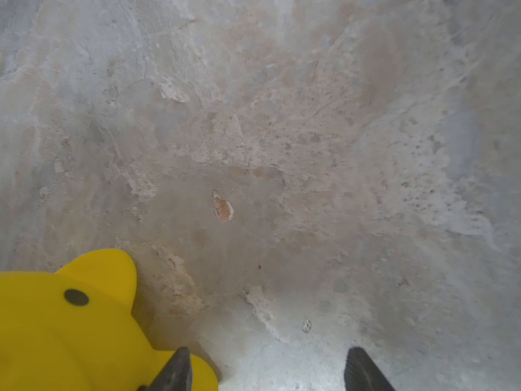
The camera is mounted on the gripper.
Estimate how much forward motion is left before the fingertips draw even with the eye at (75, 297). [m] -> 0.017
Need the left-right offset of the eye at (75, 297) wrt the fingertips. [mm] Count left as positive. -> 71
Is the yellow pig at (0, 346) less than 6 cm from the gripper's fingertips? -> no
